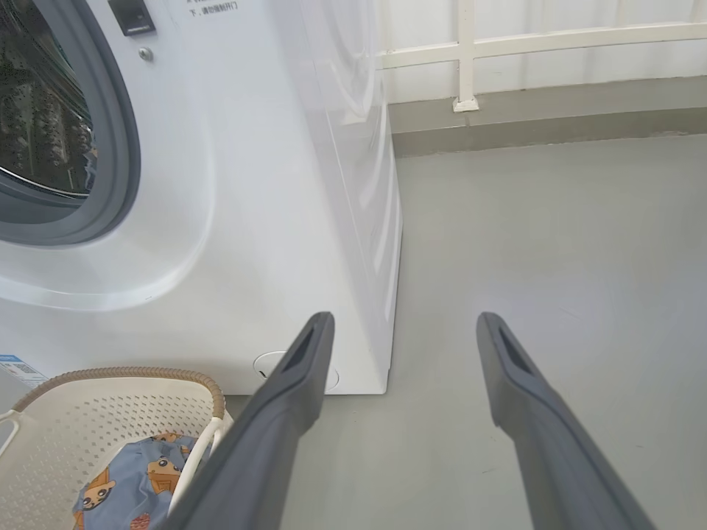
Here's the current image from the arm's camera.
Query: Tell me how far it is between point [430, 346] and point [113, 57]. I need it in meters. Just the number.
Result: 0.486
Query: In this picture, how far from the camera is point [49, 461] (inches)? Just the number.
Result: 18.9
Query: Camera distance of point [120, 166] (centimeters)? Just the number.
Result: 30.6
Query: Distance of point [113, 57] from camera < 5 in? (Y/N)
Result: N
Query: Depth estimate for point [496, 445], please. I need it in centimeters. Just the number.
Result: 42.2
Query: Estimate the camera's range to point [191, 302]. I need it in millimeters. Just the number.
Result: 396
